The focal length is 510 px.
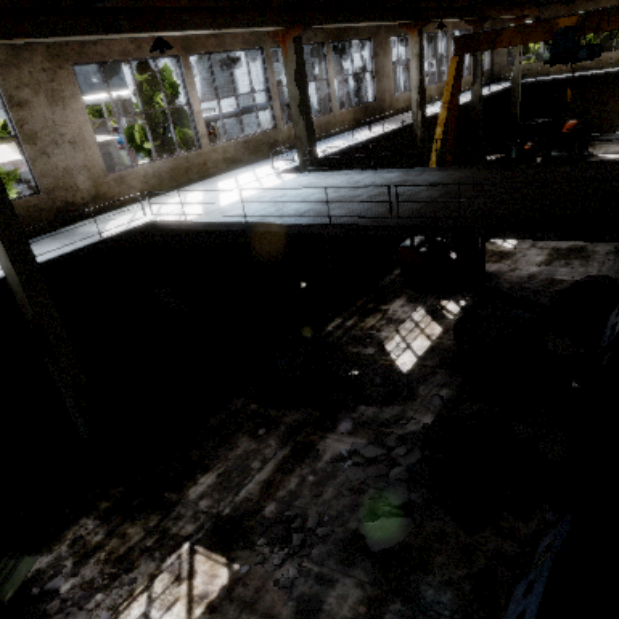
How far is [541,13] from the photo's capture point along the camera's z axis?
3731 cm

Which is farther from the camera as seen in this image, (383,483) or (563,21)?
(563,21)

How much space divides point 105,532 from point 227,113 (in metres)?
39.7

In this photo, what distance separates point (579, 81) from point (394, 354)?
33.7 metres

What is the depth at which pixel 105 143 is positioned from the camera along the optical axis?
3863 cm

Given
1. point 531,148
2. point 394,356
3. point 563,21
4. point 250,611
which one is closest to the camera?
point 250,611

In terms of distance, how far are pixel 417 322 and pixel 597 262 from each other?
6.80 m

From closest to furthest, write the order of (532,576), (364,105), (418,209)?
(532,576), (418,209), (364,105)

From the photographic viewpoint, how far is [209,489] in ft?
31.4

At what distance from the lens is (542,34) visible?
2052 cm

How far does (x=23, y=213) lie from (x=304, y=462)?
30.0ft

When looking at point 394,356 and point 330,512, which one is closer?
point 330,512

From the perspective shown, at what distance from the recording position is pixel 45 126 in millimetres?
13335

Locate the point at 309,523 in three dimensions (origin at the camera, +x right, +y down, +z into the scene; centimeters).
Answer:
(1, 364, 831)

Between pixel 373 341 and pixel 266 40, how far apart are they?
12081 millimetres

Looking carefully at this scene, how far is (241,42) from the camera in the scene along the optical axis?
18.6 metres

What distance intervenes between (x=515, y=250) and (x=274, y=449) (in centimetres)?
1294

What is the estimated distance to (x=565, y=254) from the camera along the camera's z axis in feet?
58.5

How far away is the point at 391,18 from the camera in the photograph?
20.6 meters

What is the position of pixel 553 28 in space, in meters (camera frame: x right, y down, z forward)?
(9.11, -10.24, 20.26)

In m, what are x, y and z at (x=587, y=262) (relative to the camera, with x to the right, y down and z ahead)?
(9.12, -1.42, 16.87)

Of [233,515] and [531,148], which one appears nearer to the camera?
[233,515]

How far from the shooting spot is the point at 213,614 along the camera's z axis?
7.05 metres
